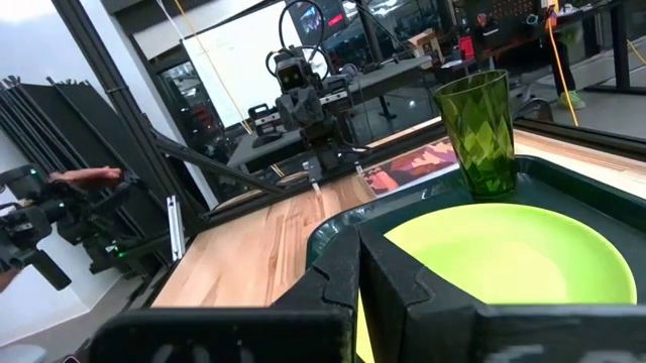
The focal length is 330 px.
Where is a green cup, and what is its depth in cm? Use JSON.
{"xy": [471, 99], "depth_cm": 38.7}
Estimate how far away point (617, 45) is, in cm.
247.8
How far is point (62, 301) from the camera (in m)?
2.502
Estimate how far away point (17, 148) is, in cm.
231.3
